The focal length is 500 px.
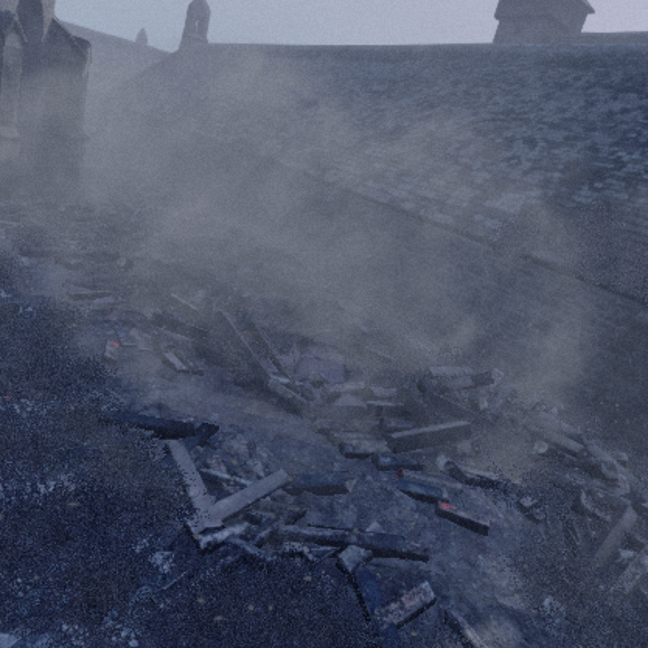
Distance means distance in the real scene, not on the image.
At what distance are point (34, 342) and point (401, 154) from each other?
477 inches

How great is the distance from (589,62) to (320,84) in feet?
39.5

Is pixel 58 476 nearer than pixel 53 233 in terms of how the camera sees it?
Yes

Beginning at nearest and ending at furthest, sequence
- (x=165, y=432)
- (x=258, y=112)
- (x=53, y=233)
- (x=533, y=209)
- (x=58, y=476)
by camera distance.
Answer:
1. (x=58, y=476)
2. (x=165, y=432)
3. (x=533, y=209)
4. (x=53, y=233)
5. (x=258, y=112)

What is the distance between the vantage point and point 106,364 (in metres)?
8.12

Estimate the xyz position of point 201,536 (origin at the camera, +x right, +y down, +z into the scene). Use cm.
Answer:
(-127, 213, 536)

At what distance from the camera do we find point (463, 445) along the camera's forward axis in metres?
7.97

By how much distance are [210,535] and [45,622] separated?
5.14ft

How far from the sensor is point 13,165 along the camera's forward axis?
520 inches

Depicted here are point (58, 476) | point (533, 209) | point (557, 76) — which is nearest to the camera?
point (58, 476)

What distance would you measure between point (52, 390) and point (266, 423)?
9.89 feet

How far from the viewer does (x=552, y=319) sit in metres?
10.8

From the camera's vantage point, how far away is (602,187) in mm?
11403

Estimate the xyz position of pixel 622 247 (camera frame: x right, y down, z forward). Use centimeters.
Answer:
(583, -155, 982)

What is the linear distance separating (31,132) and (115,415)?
12.9 meters

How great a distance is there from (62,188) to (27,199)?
1.73m

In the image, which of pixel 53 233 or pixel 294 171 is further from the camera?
pixel 294 171

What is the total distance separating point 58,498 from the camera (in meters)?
5.10

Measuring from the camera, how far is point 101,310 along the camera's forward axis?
9582 millimetres

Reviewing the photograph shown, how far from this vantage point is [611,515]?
721cm

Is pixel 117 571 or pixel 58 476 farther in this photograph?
pixel 58 476

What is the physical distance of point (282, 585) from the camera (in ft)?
15.6

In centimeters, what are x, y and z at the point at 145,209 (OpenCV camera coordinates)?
(-636, -414, 1705)
